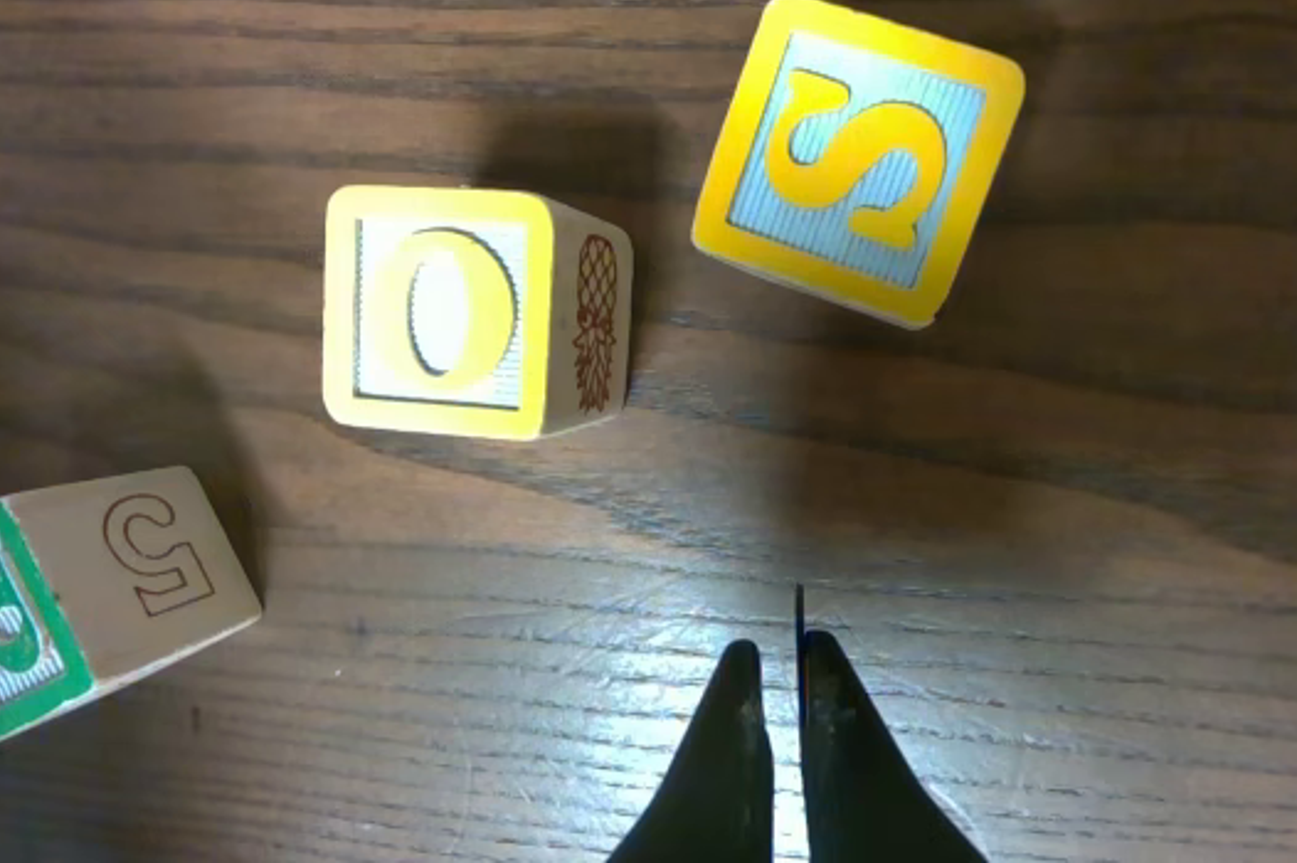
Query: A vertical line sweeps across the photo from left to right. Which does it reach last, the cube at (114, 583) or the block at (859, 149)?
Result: The block.
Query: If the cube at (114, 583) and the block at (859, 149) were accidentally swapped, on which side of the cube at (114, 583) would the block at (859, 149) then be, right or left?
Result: Left.
